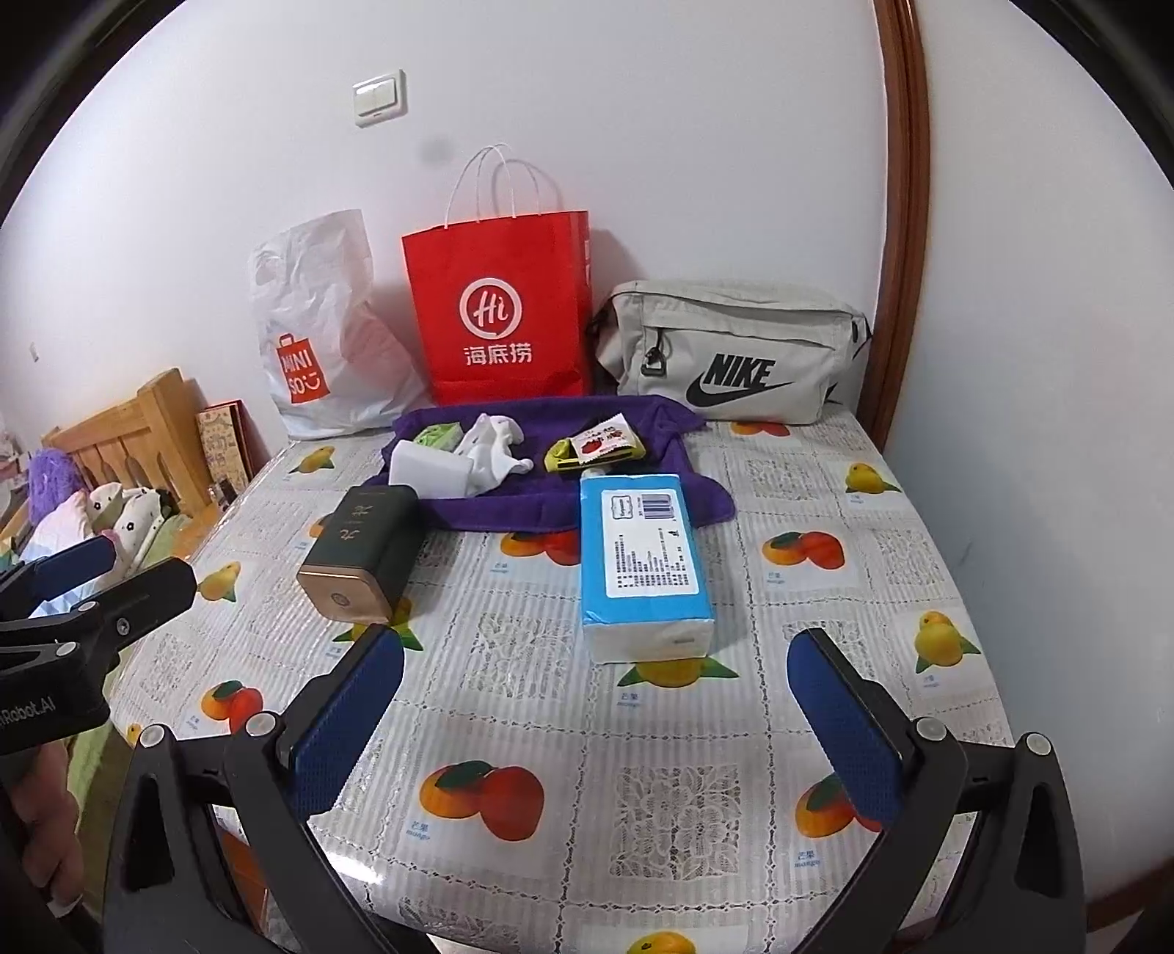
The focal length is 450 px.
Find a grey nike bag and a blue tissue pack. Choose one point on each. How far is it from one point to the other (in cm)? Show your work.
Grey nike bag: pixel (731, 349), depth ≈ 53.8 cm
Blue tissue pack: pixel (646, 601), depth ≈ 29.9 cm
Difference in the image plane ≈ 29.4 cm
Depth difference = 53.8 - 29.9 = 23.9 cm
Distance = √(difference in the image plane² + depth difference²) = √(29.4² + 23.9²) = 37.9 cm
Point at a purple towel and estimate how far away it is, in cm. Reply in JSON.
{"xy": [536, 501], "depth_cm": 42.0}
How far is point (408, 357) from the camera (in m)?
0.607
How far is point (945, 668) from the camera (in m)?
0.279
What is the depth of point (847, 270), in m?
0.582
